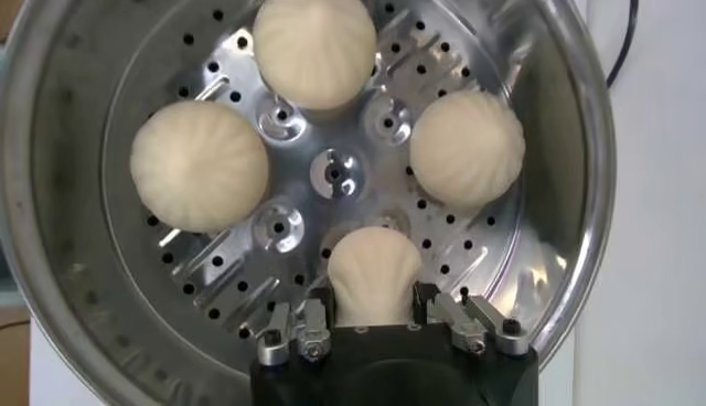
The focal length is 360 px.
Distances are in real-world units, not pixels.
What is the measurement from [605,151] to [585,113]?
24 mm

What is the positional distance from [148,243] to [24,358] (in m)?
1.12

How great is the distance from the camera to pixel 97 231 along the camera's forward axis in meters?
0.21

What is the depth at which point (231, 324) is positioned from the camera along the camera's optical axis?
0.776 feet

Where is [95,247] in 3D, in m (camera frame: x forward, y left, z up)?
(0.202, 0.146, -0.021)

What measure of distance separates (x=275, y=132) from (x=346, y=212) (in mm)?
70

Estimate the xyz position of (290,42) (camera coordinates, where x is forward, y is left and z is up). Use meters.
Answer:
(0.188, 0.034, 0.087)

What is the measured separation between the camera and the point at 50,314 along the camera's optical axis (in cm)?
15.3

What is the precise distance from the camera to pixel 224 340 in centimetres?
23.4

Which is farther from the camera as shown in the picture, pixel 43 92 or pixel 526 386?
pixel 43 92

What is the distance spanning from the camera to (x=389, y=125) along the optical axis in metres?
0.25

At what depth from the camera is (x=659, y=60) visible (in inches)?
17.76

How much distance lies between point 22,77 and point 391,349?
19.2 cm

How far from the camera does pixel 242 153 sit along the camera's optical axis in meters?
0.20

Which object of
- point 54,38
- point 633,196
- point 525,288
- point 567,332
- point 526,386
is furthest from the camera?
point 633,196

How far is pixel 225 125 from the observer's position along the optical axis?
19.8cm

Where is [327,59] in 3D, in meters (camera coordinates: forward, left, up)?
(0.191, 0.015, 0.079)

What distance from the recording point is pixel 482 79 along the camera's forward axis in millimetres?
250

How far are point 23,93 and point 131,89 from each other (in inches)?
2.57

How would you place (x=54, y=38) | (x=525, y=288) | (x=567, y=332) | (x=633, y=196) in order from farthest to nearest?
1. (x=633, y=196)
2. (x=525, y=288)
3. (x=567, y=332)
4. (x=54, y=38)

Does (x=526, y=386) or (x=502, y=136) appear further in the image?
(x=502, y=136)

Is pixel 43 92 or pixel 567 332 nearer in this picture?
pixel 43 92

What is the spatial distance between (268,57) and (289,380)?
0.519 feet
